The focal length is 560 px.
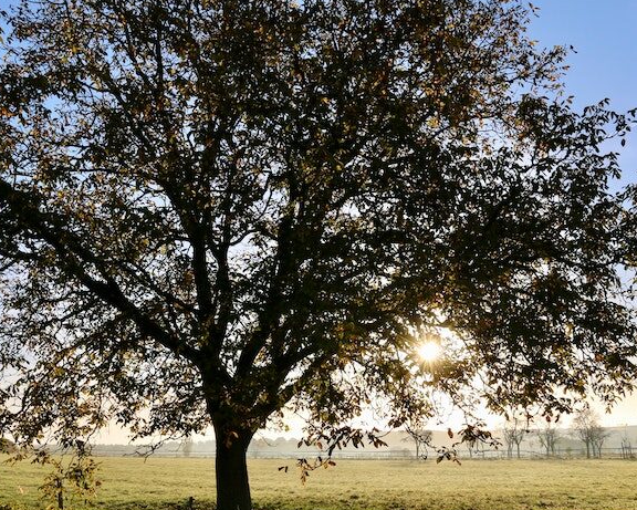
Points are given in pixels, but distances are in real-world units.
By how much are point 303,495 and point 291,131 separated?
92.1ft

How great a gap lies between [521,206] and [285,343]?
18.2 ft

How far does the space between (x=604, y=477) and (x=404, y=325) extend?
44697mm

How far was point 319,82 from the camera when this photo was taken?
11.7 meters

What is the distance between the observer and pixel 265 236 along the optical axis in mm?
13601

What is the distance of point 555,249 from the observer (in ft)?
38.5

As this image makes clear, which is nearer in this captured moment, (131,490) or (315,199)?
(315,199)

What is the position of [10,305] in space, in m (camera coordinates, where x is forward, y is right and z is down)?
(14.68, -7.95, 1.33)

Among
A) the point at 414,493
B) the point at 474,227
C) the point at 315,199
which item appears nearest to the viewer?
the point at 474,227

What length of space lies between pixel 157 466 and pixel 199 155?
6324 cm

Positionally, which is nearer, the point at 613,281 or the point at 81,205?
the point at 613,281

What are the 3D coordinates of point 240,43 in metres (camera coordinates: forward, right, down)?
(11.71, -1.57, -4.26)

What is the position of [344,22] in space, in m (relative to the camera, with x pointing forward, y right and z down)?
(12.82, 0.59, -5.15)

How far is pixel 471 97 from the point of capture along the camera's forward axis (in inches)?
525

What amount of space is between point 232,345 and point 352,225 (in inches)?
179

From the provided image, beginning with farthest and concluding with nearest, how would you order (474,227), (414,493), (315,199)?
1. (414,493)
2. (315,199)
3. (474,227)

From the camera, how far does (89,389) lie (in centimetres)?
1353

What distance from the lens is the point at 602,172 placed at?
453 inches

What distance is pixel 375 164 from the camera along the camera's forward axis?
12.3 metres

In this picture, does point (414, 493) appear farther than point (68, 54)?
Yes

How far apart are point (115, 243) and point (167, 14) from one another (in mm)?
5405

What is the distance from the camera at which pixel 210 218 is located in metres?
13.3

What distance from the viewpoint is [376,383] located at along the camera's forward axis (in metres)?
11.3
